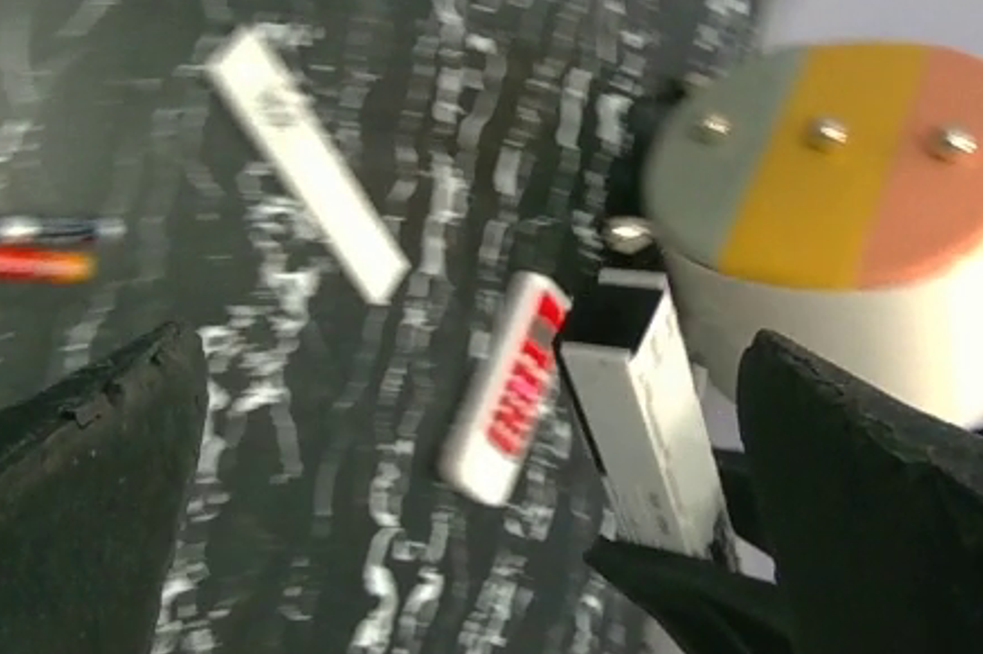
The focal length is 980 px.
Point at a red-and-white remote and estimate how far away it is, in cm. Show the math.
Pixel: (491, 437)
Edge pixels: (467, 495), (554, 285)
Size in pixels = √((554 − 467)² + (495 − 285)²) = 227 px
Physical size ≈ 13.5 cm
Depth = focal length × physical size / size in pixels = 980 × 13.5 / 227 = 58.3 cm
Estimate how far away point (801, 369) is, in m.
0.123
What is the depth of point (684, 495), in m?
0.269
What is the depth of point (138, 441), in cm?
12.2
